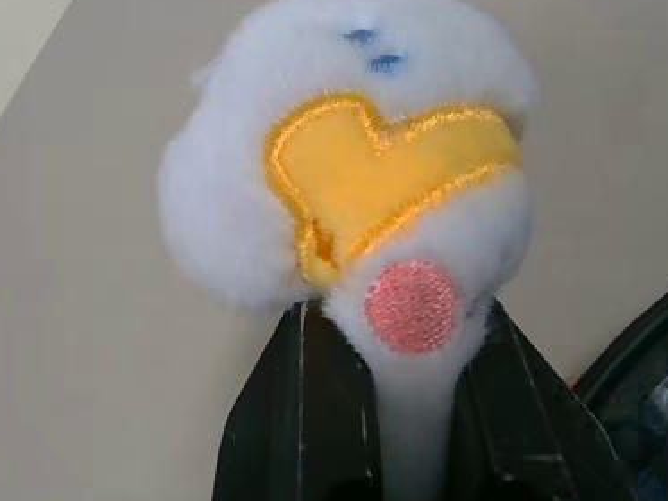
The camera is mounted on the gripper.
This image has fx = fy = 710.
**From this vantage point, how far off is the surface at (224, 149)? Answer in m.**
Approximately 0.082 m

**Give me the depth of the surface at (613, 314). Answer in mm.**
Approximately 134 mm

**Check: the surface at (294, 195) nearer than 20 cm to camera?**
Yes

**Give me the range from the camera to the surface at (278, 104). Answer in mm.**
Approximately 82 mm

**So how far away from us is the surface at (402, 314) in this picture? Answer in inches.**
Approximately 2.7 in

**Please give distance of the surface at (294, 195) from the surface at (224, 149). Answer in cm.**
Approximately 1.0 cm

